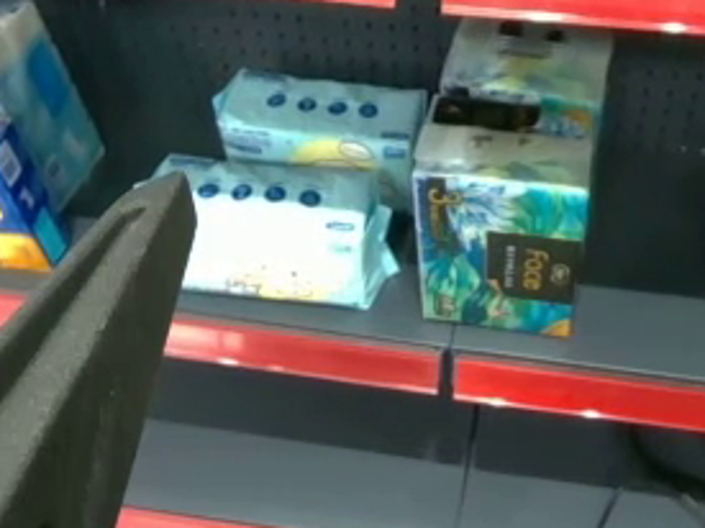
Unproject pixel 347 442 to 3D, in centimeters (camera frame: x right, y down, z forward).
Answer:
(0.0, 22.1, 105.6)

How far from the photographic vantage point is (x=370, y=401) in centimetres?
108.9

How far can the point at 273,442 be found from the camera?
1065 mm

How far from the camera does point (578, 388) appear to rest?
698mm

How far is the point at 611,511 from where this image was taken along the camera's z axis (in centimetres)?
97.2

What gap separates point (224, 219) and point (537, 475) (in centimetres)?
52.3

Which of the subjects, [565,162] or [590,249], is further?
[590,249]

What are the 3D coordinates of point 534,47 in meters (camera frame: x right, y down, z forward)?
(0.156, -0.183, 0.684)

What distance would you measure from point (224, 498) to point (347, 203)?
469 millimetres

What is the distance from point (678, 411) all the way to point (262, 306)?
1.227ft

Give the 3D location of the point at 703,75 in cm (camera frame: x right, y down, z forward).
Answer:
(32.4, -17.3, 72.5)

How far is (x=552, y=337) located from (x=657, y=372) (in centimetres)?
9.4

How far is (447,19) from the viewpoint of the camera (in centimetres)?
74.8

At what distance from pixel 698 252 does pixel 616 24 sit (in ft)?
1.352

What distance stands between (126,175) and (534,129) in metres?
0.470

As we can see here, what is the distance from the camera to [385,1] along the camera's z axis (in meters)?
0.452

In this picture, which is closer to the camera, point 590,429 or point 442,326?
point 442,326

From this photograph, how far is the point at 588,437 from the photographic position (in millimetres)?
1029

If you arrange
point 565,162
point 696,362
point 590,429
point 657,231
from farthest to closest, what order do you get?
1. point 590,429
2. point 657,231
3. point 696,362
4. point 565,162

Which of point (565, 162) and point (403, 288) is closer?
point (565, 162)

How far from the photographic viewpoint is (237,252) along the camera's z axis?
0.746m

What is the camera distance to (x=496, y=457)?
102.5 cm

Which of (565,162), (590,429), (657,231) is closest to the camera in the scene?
(565,162)
